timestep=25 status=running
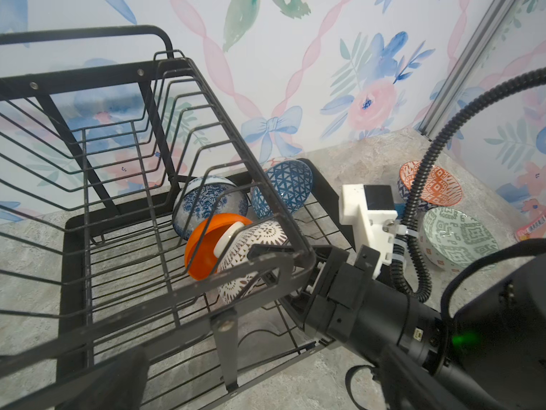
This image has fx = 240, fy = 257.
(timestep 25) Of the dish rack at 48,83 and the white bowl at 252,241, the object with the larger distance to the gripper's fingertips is the dish rack.
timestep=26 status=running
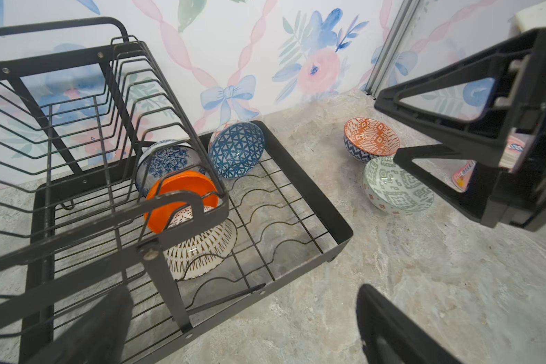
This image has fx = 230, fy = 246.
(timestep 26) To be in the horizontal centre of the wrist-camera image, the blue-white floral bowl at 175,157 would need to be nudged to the right.
